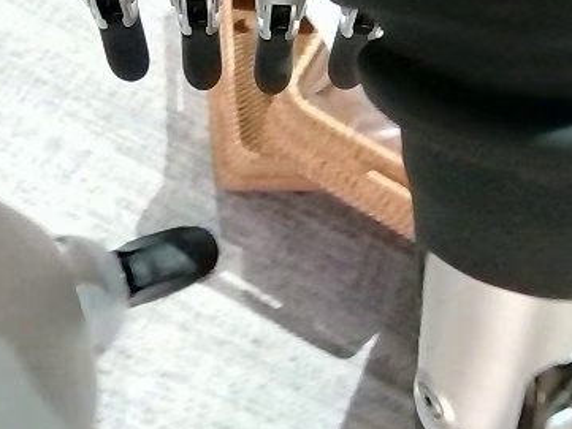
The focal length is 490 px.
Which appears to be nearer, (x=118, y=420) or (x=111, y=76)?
(x=118, y=420)

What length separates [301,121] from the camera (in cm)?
39.0

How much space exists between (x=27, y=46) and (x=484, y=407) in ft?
2.079

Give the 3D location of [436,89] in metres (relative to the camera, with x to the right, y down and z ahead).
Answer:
(0.019, -0.016, 0.064)

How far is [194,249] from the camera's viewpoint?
21.49 inches

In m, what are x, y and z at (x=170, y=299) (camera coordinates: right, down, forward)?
(-0.131, 0.096, 0.550)

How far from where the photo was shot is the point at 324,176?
463 mm

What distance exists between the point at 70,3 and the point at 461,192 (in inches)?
25.82

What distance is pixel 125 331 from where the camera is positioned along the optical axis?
52.9 centimetres

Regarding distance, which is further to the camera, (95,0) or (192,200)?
(192,200)

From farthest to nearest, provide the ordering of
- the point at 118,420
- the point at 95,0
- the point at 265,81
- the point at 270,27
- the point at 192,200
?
the point at 192,200 > the point at 118,420 > the point at 265,81 > the point at 270,27 > the point at 95,0

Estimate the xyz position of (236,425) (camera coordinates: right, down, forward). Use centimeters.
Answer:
(-5.5, 22.5, 54.3)

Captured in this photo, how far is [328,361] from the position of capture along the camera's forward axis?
59.0cm

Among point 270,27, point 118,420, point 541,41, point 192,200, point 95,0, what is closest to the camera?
point 541,41

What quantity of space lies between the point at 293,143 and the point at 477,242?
14.46 inches

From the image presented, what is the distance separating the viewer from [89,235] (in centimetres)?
53.8

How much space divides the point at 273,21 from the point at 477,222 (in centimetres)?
11.7

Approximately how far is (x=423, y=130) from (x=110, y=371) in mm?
525

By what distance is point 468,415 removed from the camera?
0.090m

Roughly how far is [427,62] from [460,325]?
0.040m

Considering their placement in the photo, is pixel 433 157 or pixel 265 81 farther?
pixel 265 81

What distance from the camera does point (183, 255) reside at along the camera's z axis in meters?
0.538

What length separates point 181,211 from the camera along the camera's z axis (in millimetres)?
575
